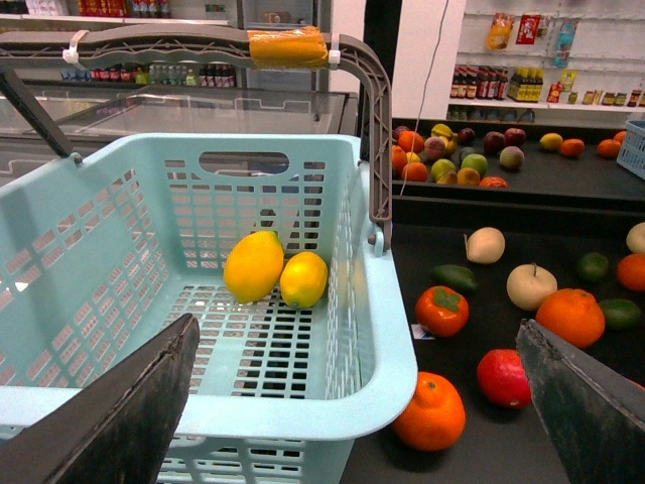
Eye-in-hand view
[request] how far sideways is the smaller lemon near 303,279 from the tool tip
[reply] left 2.9 centimetres
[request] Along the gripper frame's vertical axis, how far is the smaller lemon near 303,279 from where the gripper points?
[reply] down 19.2 centimetres
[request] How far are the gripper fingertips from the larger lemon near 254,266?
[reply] 37.0 centimetres
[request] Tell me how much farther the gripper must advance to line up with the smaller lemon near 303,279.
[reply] 30.1 centimetres
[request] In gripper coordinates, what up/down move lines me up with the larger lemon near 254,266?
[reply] down 18.1 centimetres
